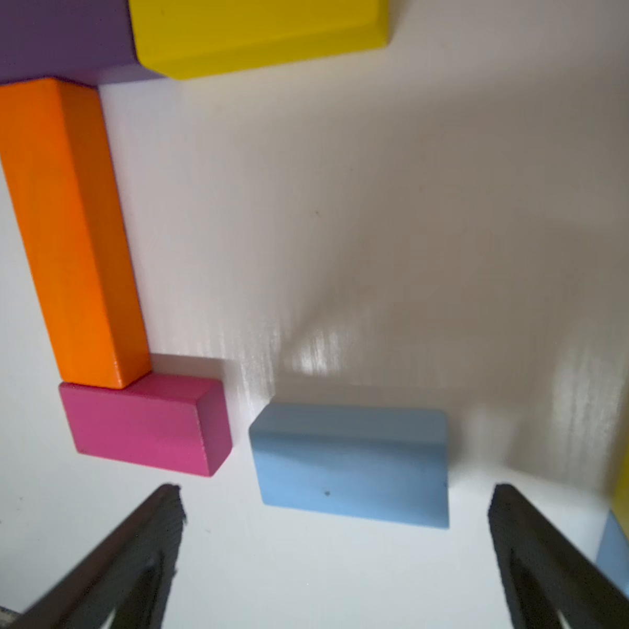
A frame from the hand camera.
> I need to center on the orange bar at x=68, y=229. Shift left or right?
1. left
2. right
1. left
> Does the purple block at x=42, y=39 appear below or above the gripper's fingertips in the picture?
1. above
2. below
1. above
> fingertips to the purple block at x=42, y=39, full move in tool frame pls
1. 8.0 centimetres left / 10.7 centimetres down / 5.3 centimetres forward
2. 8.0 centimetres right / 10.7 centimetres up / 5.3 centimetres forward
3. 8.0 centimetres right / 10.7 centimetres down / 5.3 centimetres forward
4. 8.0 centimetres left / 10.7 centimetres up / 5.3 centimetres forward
4. 8.0 centimetres left / 10.7 centimetres up / 5.3 centimetres forward
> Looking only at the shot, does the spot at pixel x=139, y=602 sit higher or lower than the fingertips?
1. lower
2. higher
1. lower
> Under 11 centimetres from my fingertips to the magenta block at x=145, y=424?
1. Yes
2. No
1. Yes
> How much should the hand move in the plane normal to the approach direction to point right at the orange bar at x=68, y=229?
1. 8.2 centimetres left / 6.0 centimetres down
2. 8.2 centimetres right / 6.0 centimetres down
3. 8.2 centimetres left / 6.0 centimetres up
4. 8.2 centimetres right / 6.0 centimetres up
3. 8.2 centimetres left / 6.0 centimetres up
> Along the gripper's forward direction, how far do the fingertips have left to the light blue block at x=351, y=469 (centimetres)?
1.1 centimetres
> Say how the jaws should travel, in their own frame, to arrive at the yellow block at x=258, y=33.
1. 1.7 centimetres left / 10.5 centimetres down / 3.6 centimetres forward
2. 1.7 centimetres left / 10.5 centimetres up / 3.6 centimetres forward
2. 1.7 centimetres left / 10.5 centimetres up / 3.6 centimetres forward
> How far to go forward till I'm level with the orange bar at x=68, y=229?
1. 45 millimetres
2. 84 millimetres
1. 45 millimetres
